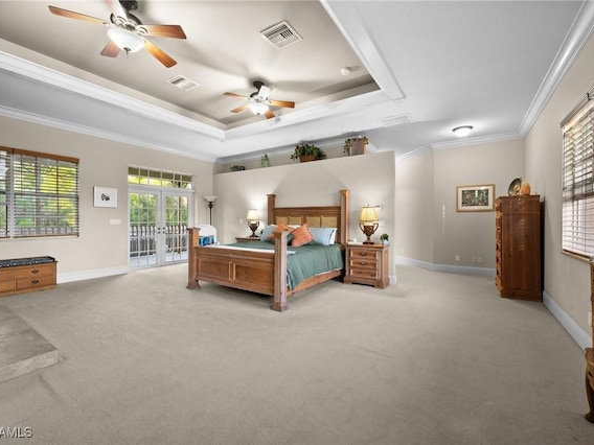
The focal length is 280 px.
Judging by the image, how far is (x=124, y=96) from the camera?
4.14 meters

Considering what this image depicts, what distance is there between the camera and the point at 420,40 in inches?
106

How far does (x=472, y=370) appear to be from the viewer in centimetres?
210

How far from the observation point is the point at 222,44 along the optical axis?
3149mm

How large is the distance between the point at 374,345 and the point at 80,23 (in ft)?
14.3

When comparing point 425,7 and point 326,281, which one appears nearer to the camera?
point 425,7

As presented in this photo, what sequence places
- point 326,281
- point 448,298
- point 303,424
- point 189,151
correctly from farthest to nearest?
1. point 189,151
2. point 326,281
3. point 448,298
4. point 303,424

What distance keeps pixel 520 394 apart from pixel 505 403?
188mm

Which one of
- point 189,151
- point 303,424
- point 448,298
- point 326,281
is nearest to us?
point 303,424

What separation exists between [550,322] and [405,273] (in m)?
2.84

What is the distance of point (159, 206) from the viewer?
21.9ft

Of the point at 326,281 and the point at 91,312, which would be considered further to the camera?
the point at 326,281

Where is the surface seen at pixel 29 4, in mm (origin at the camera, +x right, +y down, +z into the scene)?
(-2542, -2073, 2615)

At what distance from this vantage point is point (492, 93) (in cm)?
376

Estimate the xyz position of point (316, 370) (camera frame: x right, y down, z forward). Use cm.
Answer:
(14, 112, 210)

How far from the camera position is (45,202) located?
4.87m

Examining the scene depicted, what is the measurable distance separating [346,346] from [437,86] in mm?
3363

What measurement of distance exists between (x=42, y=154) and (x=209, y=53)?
12.5 feet

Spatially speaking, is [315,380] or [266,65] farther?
[266,65]

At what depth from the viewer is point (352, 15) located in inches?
93.7

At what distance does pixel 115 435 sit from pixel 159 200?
19.6 feet

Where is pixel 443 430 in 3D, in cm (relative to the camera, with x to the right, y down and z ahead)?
(79, 112, 149)

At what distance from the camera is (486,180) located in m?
5.62
